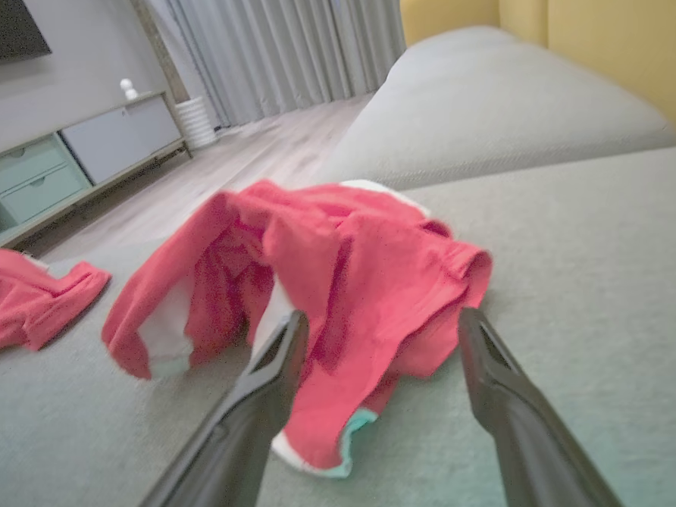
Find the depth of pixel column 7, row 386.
about 287 millimeters
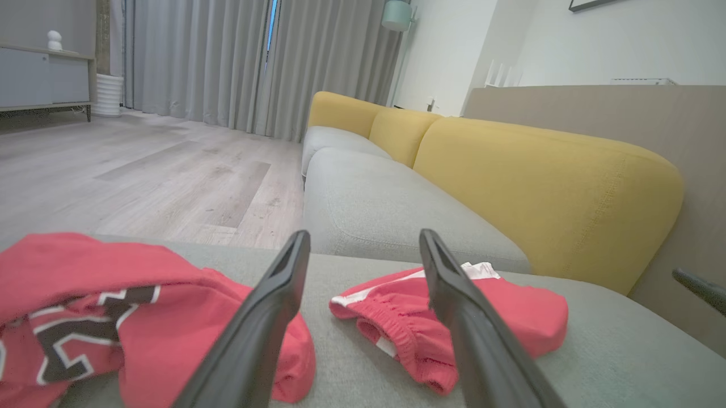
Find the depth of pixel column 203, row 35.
about 2883 millimeters
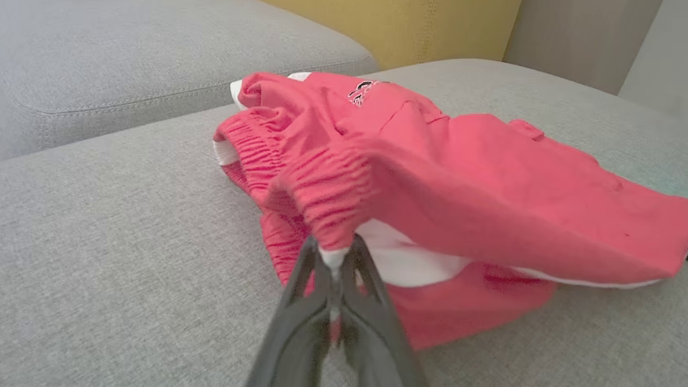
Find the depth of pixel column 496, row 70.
about 571 millimeters
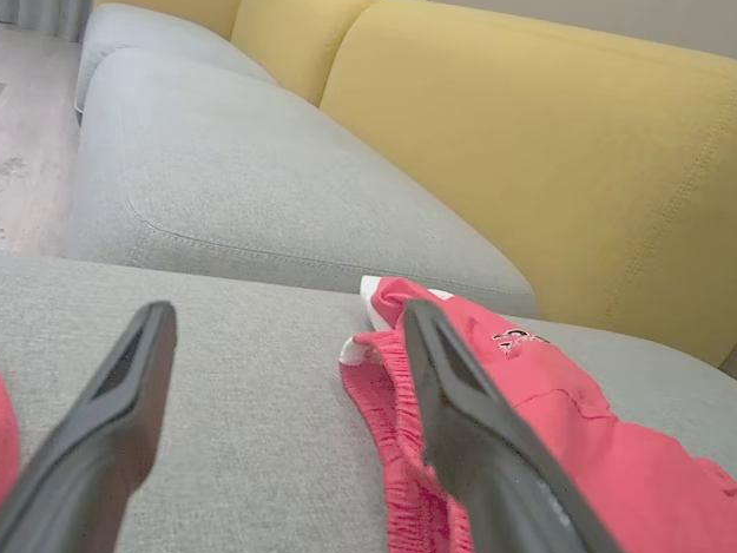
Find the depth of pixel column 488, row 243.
about 870 millimeters
